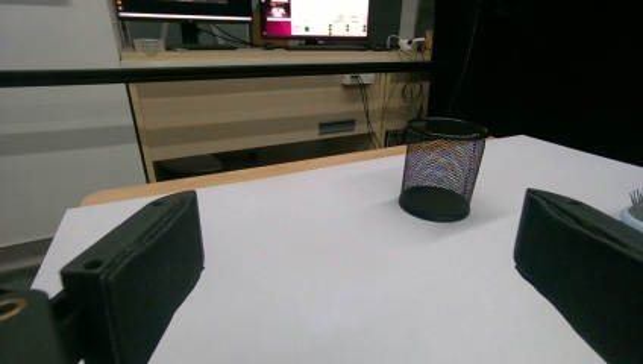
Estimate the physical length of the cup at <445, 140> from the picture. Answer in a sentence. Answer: Based on the photo, the length of the cup at <445, 140> is estimated at 12.2cm.
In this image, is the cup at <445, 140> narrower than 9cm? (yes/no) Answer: Yes.
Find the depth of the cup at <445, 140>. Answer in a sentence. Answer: The photo places the cup at <445, 140> at a depth of 32.3cm.
